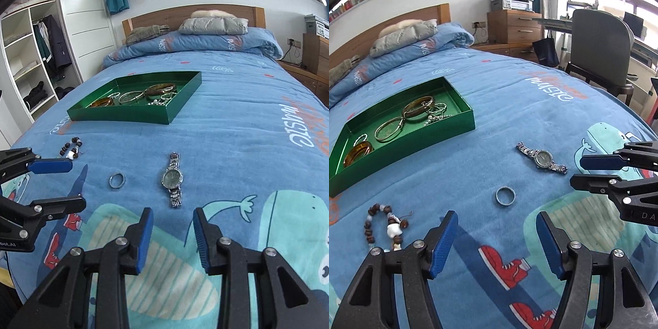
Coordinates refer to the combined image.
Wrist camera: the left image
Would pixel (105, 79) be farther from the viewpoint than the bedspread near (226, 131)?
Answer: Yep.
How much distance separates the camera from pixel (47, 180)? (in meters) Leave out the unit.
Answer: 0.221
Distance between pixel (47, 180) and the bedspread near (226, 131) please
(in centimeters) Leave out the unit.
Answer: 30.7
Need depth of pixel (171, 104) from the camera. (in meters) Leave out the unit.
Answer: 0.235
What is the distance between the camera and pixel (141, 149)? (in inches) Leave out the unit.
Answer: 8.3
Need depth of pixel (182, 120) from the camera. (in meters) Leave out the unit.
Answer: 0.245
